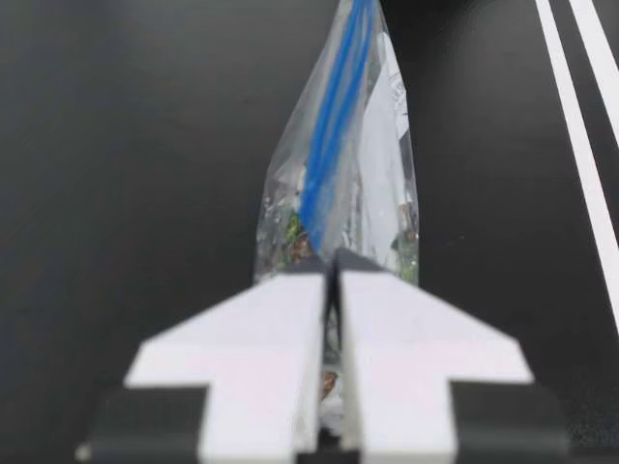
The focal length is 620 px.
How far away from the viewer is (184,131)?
40.2 centimetres

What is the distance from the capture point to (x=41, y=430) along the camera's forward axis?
27.6 cm

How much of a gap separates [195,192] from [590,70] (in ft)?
0.959

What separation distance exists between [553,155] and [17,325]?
0.325 meters

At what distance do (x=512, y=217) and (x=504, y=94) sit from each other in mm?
114

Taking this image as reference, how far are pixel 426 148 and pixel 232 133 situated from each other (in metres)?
0.125

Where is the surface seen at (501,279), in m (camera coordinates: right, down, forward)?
(0.092, 0.027, 0.331)

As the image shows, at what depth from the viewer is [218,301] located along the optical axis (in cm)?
31.9

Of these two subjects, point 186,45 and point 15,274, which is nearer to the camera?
point 15,274

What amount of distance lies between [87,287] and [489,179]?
240 millimetres

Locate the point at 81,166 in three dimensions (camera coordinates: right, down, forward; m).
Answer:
(-0.153, -0.038, 0.381)

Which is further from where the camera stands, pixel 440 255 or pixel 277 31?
pixel 277 31

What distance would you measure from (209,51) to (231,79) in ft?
0.129

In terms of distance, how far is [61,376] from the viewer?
29.3cm

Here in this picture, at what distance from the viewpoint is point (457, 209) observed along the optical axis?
14.27 inches

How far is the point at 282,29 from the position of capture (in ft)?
1.569

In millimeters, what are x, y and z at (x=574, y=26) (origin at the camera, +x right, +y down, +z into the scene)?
(191, -158, 481)

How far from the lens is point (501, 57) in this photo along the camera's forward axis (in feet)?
1.499

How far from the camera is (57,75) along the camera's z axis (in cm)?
43.8

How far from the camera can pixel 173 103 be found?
420 millimetres
